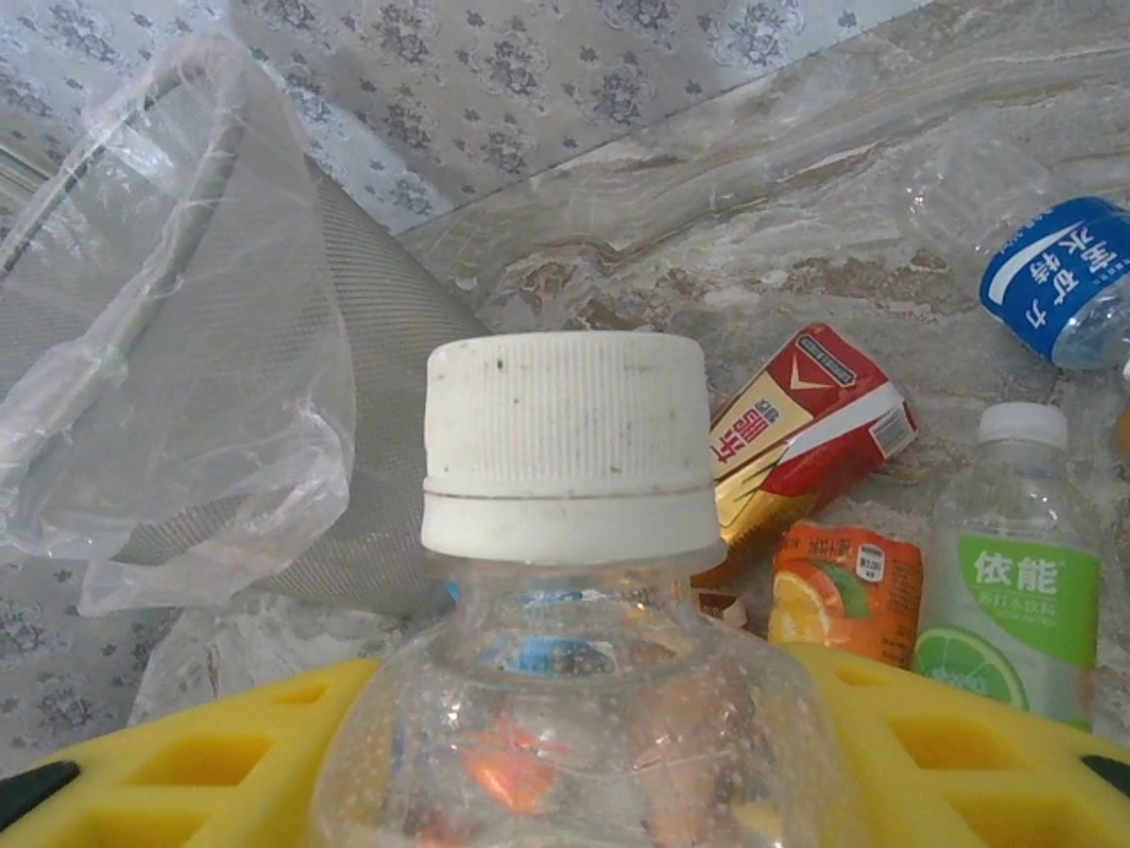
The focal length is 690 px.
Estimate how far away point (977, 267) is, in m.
0.322
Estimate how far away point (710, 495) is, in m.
0.083
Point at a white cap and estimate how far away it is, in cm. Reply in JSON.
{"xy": [567, 440], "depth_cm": 7.2}
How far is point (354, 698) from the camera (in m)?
0.077
